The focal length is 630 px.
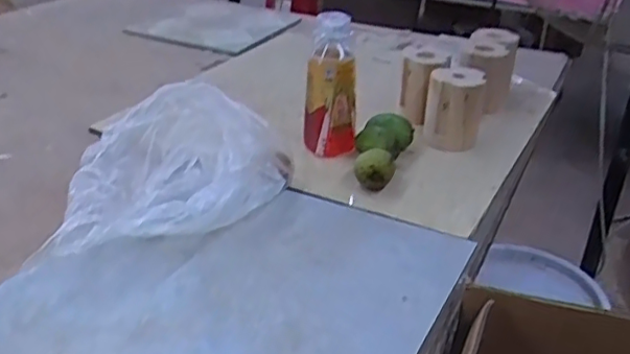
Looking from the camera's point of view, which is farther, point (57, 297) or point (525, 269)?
point (525, 269)

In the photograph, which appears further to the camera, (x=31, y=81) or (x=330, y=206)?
(x=31, y=81)

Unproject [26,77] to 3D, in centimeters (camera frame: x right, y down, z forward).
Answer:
(-51.2, -17.6, 112.1)

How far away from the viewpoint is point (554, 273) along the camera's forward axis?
3.829 feet

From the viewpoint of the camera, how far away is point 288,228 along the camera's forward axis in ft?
2.337

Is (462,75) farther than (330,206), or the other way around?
(462,75)

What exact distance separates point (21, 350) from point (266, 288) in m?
0.226

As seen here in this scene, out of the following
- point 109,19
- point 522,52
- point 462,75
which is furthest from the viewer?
point 109,19

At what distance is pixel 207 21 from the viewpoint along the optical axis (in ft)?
4.791

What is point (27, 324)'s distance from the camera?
0.588 meters

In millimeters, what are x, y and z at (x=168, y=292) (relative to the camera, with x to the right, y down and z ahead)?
(-142, 113, 615)

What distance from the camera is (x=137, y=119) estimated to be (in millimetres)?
726

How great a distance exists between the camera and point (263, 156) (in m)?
0.749

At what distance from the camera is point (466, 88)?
0.879 meters

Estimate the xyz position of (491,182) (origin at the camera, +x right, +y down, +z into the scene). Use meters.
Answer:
(0.241, 0.007, 0.869)

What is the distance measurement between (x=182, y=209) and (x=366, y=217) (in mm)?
215

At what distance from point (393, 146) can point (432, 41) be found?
0.588 meters

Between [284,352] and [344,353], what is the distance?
5.2 cm

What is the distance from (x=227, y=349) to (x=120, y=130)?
292 mm

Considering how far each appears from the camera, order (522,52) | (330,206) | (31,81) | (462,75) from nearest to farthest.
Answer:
1. (330,206)
2. (462,75)
3. (31,81)
4. (522,52)

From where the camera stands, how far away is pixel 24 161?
2.816ft

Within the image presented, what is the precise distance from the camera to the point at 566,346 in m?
0.627

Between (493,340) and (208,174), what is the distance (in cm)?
37.1
